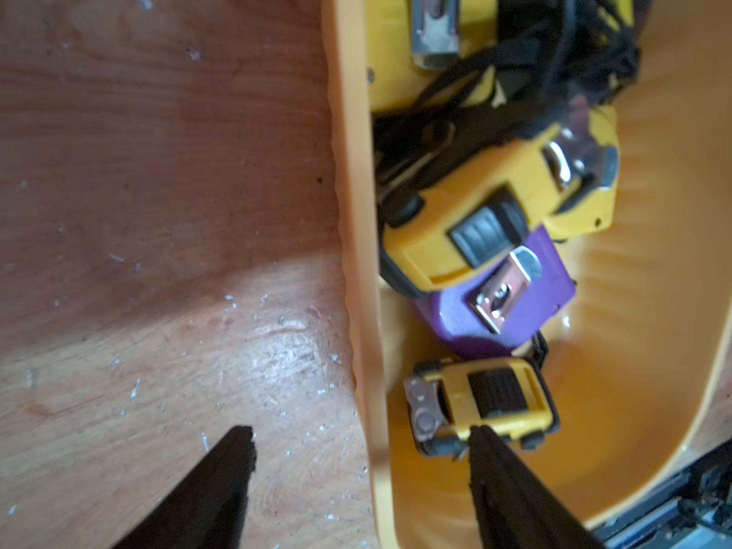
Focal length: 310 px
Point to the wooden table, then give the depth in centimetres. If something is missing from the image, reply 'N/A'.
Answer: (103, 237), 10.7 centimetres
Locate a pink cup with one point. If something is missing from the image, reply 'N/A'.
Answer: N/A
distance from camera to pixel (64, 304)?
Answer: About 10.9 centimetres
